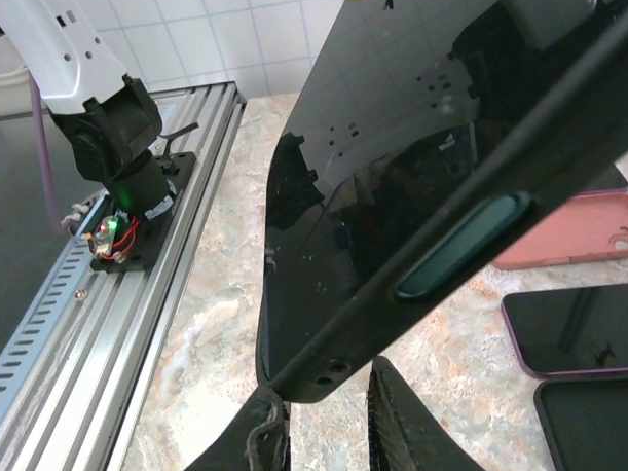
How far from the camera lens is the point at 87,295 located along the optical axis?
0.409 metres

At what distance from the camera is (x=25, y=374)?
0.355m

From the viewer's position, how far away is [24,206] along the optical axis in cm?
54.2

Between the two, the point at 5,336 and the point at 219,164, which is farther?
the point at 219,164

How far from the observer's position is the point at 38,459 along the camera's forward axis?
0.991 ft

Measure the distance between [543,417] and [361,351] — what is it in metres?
0.257

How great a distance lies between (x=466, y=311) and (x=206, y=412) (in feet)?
0.722

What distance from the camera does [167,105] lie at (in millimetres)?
681

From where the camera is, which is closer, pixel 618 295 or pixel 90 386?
pixel 618 295

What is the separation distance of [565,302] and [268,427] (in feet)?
1.058

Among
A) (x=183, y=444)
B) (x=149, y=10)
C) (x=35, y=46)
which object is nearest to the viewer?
(x=183, y=444)

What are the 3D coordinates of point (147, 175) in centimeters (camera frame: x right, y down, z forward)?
(-18.0, -6.5, 43.7)

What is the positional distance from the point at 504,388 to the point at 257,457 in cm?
27.8

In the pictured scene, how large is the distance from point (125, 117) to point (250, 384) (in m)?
0.278

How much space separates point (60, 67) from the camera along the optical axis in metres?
0.333

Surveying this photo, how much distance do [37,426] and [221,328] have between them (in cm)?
15.8

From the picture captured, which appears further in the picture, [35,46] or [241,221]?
[241,221]

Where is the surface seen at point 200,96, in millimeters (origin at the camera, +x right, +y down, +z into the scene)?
(-193, -237, 686)

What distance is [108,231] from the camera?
0.436 meters

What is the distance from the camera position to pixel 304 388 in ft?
0.254

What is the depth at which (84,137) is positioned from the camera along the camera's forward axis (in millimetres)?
371

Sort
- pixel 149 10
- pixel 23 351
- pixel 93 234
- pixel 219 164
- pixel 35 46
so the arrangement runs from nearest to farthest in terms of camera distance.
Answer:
pixel 35 46 < pixel 23 351 < pixel 93 234 < pixel 219 164 < pixel 149 10

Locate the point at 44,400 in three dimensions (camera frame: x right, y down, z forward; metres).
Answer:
(-0.223, 0.137, 0.335)
